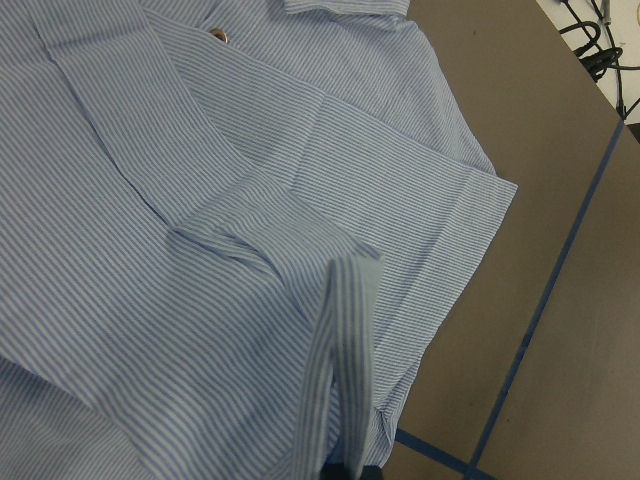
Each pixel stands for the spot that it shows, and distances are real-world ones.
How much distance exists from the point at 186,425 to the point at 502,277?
0.32 m

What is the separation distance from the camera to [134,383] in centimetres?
21.0

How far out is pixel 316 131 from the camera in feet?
1.05

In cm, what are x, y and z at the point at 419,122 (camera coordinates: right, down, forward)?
(7.8, -9.5, 36.8)

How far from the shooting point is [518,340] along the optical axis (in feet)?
1.43

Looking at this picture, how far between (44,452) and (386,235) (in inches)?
9.90

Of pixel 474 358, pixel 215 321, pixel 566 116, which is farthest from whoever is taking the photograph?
pixel 566 116

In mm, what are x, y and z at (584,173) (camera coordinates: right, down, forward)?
(270, -71, 475)

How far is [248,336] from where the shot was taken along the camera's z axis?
22.8 centimetres

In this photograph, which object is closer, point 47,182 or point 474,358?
point 47,182

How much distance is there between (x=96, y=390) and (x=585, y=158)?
48.2 cm

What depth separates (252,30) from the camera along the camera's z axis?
11.75 inches

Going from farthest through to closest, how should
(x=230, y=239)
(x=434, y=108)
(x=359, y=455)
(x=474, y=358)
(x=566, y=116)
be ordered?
(x=566, y=116)
(x=474, y=358)
(x=434, y=108)
(x=230, y=239)
(x=359, y=455)

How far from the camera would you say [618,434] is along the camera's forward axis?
1.727 feet

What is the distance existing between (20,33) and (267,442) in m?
0.24

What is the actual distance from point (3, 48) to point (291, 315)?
0.20 metres

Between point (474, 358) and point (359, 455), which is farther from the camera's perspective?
point (474, 358)

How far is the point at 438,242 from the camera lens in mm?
375

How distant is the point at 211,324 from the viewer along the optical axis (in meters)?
0.23

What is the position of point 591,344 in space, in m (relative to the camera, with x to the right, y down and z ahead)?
(0.288, 0.108, 0.492)

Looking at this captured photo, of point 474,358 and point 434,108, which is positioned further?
point 474,358

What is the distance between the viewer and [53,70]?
0.24 meters

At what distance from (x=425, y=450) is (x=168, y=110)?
32.5 cm
